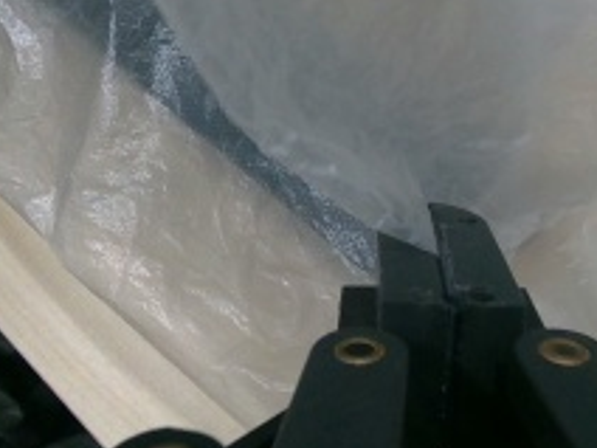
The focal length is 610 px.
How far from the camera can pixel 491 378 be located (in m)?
0.076

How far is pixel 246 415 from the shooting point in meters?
0.195

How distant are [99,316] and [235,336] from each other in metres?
0.061

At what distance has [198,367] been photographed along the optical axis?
0.196 m

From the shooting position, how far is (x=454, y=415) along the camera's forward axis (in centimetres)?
7.8

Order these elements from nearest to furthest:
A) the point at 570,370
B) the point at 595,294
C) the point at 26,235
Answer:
1. the point at 570,370
2. the point at 595,294
3. the point at 26,235

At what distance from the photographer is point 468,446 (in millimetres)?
78

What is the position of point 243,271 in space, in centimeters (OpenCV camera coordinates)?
(-1.6, 1.4, 18.8)

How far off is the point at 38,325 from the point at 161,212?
73 millimetres

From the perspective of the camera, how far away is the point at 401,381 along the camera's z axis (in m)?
0.066

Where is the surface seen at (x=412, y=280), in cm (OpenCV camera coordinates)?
(1.6, 0.8, 8.5)

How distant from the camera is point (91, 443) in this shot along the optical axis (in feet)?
0.901

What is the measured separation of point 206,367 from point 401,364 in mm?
134

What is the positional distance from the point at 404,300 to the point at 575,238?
0.119 meters

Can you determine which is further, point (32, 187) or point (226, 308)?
point (32, 187)

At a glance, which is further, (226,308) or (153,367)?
(153,367)

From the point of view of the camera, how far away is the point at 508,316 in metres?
0.075

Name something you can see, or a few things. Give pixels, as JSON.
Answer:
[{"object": "bag", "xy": [412, 18]}]
